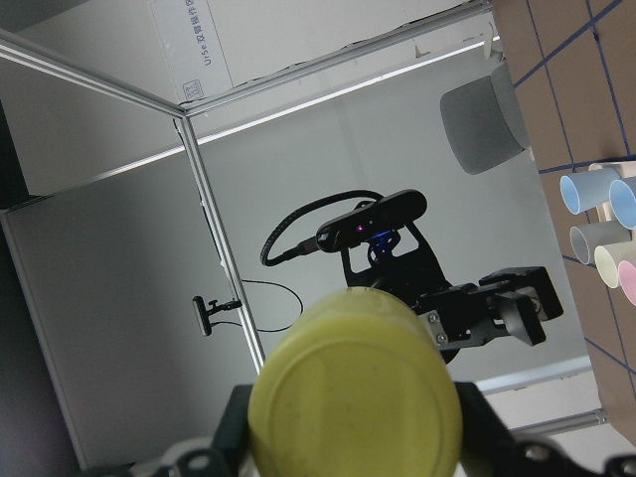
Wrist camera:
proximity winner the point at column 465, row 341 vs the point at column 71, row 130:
the point at column 465, row 341
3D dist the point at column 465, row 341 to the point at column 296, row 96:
2.4 m
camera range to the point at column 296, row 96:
2.5 m
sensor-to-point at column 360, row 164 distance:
2.5 m
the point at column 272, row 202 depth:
2.6 m
